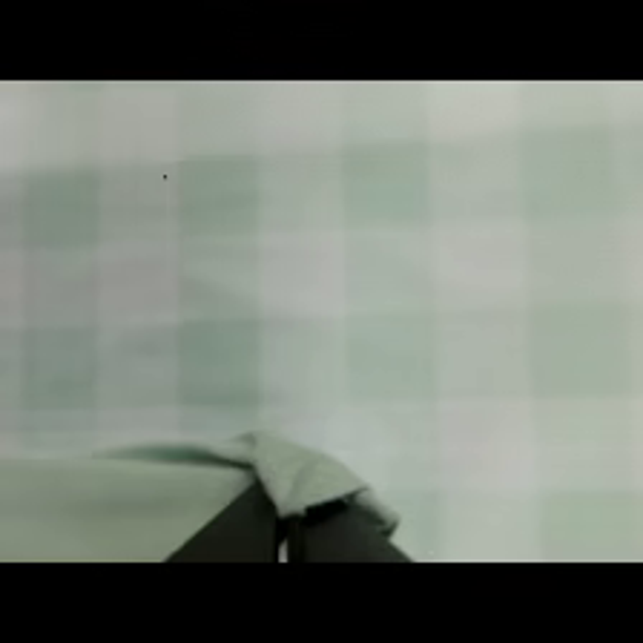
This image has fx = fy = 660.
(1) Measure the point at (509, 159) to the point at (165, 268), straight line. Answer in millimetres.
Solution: The point at (509, 159) and the point at (165, 268) are 163mm apart.
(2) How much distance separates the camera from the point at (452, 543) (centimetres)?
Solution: From where the picture was taken, the point at (452, 543) is about 28.1cm away.
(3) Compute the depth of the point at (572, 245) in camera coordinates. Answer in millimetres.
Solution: The camera is separated from the point at (572, 245) by 281mm.
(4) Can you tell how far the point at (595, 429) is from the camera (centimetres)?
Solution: From the viewpoint of this photo, the point at (595, 429) is 27.7cm away.
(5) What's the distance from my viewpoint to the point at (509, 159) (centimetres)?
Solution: The camera is separated from the point at (509, 159) by 28.9cm.
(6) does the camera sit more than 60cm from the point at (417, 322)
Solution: no
